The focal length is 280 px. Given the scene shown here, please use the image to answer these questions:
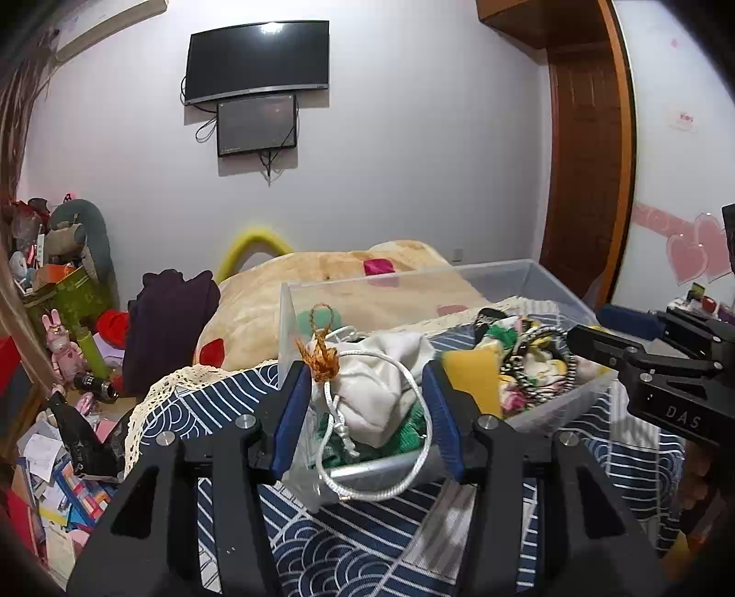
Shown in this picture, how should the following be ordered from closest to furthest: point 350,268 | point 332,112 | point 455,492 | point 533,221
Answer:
point 455,492 → point 350,268 → point 332,112 → point 533,221

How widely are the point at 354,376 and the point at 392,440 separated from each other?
38 mm

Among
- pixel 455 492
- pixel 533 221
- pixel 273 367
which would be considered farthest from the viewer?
pixel 533 221

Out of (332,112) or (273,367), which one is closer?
(273,367)

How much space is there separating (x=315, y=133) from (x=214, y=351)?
120.1cm

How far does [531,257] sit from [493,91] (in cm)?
140.9

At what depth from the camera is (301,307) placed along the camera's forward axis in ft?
0.767

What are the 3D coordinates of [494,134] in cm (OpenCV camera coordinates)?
(85.3, -110.0, 154.3)

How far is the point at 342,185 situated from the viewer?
55.96 inches

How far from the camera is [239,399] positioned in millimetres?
216

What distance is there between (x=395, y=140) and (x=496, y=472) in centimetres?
162.1

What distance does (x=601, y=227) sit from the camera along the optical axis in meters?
1.398

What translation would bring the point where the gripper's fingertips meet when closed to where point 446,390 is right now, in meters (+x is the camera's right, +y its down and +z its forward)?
(0.029, -0.001, -0.034)

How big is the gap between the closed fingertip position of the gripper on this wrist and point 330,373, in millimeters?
17

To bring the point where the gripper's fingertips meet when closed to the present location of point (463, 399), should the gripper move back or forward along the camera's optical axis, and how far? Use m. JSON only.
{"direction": "back", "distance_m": 0.040}

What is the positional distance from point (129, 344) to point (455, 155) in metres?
1.826

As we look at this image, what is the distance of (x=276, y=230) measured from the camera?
140.8 cm

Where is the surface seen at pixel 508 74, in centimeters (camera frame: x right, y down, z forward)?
(100.4, -159.2, 135.8)

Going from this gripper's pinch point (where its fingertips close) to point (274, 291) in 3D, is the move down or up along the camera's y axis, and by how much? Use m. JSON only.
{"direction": "up", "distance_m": 0.047}

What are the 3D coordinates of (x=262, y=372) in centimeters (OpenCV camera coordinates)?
(-9.9, 7.1, 24.6)

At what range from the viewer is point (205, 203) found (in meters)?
1.211

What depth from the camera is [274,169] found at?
1264 mm

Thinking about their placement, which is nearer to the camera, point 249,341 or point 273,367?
point 273,367

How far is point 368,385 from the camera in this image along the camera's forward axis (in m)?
0.125

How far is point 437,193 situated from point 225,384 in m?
1.658

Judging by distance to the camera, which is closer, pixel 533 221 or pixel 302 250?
pixel 302 250

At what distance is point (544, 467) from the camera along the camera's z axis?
0.198ft
